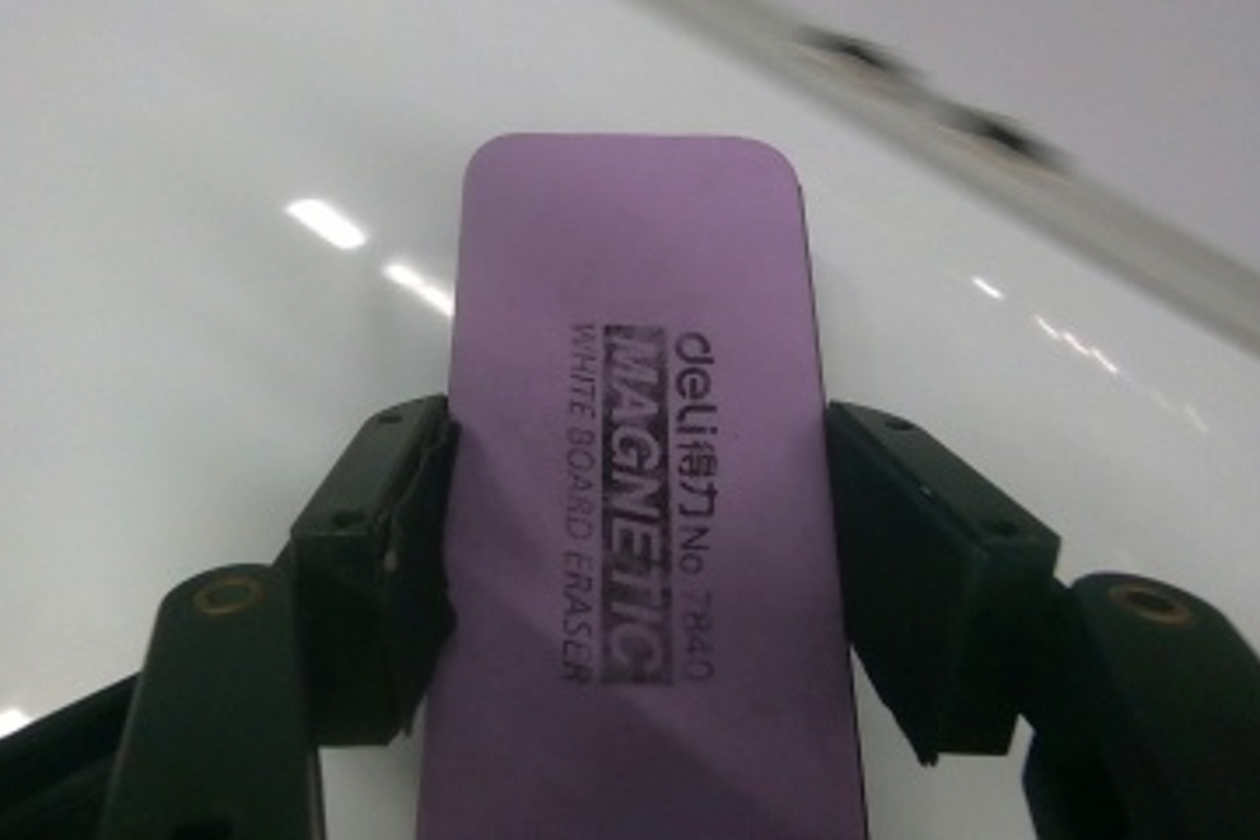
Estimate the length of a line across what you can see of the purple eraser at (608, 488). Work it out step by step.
True size ≈ 4.3 cm
Endpoints: (453, 488), (827, 488)
Size in pixels = 827 - 453 = 374 px
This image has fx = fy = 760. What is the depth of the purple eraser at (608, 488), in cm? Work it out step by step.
Distance from the camera = focal length × true size / size in pixels = 760 × 4.3 / 374 = 8.7 cm
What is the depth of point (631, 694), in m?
0.080
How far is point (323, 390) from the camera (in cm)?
12.7
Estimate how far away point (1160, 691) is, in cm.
5.4
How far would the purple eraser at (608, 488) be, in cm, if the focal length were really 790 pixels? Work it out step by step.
Distance from the camera = focal length × true size / size in pixels = 790 × 4.3 / 374 = 9.1 cm
